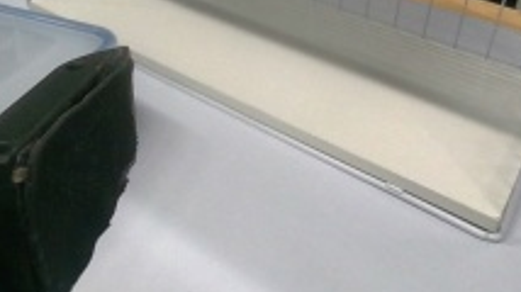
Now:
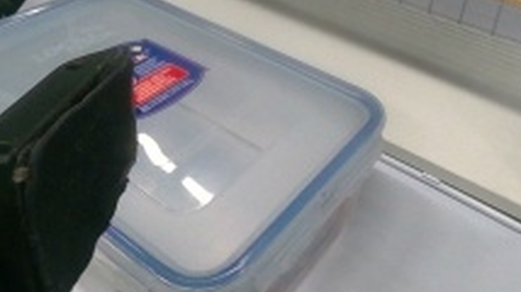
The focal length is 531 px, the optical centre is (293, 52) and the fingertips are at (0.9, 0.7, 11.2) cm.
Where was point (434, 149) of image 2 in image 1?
[396, 159]
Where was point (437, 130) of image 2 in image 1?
[398, 140]
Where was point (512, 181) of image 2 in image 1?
[471, 188]
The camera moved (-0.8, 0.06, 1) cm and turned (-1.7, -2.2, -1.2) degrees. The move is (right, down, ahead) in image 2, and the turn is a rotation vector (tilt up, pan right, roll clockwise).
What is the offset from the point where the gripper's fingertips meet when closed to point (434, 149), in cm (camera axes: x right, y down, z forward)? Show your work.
Match in image 1: (396, 159)
Lens distortion: small
Corrected for the turn = (396, 159) rotated by (1.7, 2.2, 1.2) degrees = (415, 146)
Disparity in x = 415 - 434 = -19 px
Pixels from centre = 415 - 293 = 122 px
Depth = (focal length * move right - pixels from centre * move ahead) / disparity = (531 * (-0.8) - 122 * 1) / (-19) = (-424.8 - 122) / (-19) = -546.8 / (-19) = 28.8 cm
Right of the camera = (x - centre x) * depth / focal length = (434 - 293) * 28.8 / 531 = 7.6 cm
Down from the camera = (y - centre y) * depth / focal length = (149 - 52) * 28.8 / 531 = 5.3 cm
Offset = (right, down, depth) - fingertips = (7.6, 5.3, 28.8) - (0.9, 0.7, 11.2) = (6.7, 4.6, 17.6) cm
Between the fingers? no
